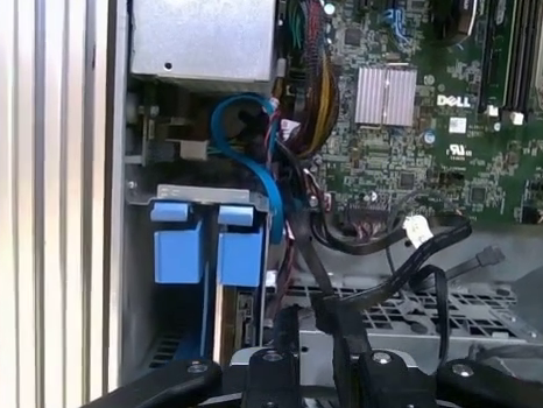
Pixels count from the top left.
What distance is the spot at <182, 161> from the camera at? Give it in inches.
10.6
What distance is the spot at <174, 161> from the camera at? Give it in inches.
10.1
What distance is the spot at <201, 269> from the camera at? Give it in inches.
9.1
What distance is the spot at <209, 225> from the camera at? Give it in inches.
9.2
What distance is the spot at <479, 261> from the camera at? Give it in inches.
14.2
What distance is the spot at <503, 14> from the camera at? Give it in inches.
12.4
